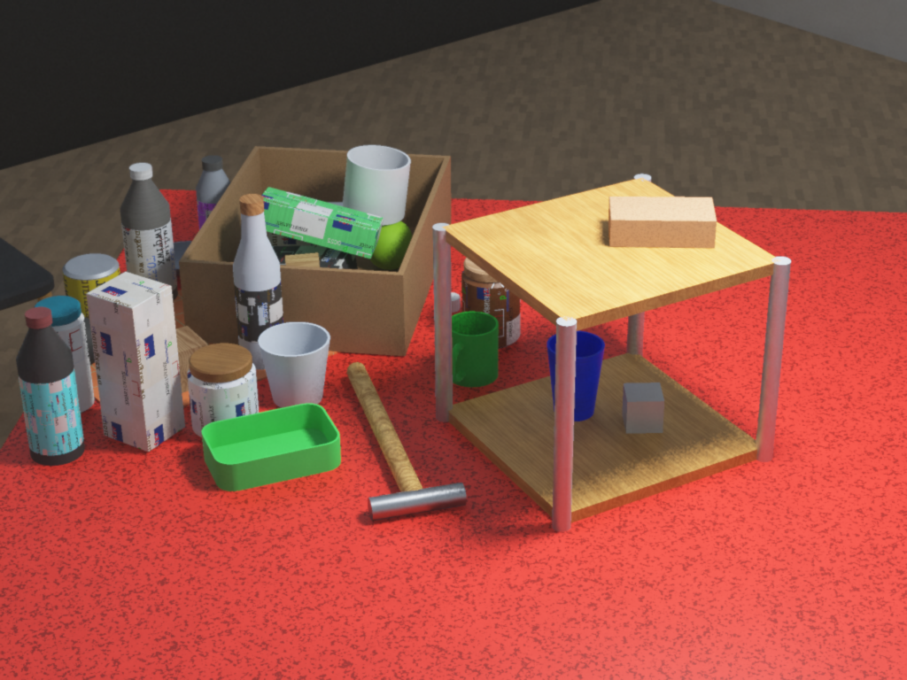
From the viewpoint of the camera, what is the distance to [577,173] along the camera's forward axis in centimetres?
490.5

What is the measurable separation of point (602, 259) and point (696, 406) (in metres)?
0.293

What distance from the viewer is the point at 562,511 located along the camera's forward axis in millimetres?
1926

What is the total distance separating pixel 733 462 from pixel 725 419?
8.6 centimetres

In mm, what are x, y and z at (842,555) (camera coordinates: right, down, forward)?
(427, 237, 1895)

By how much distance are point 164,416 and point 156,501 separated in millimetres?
135

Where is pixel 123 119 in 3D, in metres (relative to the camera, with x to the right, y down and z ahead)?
(-0.987, -0.661, 5.167)

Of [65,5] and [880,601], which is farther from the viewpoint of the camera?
[65,5]

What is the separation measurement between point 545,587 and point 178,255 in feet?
3.111

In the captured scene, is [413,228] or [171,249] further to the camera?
[413,228]

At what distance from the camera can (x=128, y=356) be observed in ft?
6.670

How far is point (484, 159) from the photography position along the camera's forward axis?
4.997 m

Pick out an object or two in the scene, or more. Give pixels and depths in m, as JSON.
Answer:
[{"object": "box", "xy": [321, 222], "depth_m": 2.358}, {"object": "tray", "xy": [271, 446], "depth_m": 2.097}]

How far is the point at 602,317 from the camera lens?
1.845 metres

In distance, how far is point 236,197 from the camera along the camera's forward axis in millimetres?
2502

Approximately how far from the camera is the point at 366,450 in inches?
82.41

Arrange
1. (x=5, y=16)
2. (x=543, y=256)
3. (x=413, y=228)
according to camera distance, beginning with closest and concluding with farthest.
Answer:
(x=543, y=256) < (x=413, y=228) < (x=5, y=16)

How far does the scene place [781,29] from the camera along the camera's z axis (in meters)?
5.983
